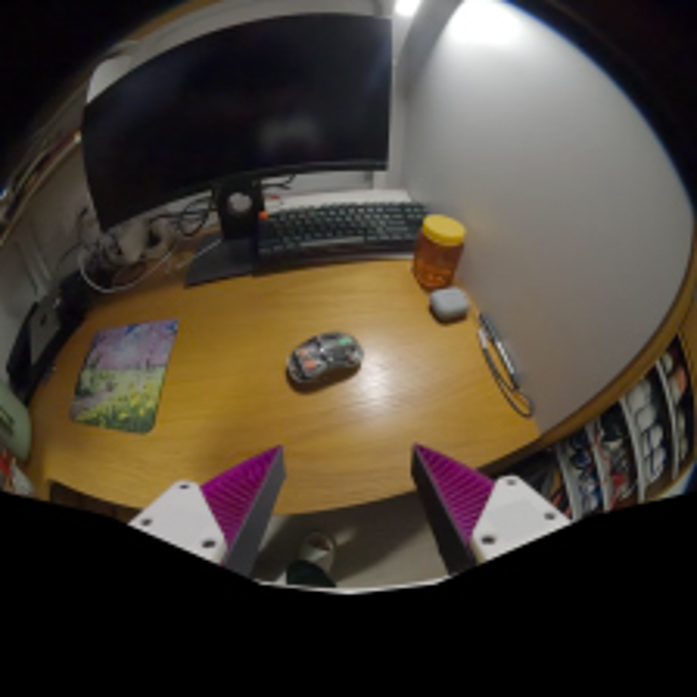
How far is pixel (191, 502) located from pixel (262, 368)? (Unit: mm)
297 millimeters
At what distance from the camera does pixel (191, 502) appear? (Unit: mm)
83 millimeters
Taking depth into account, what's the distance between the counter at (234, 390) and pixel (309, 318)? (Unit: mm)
160 millimeters
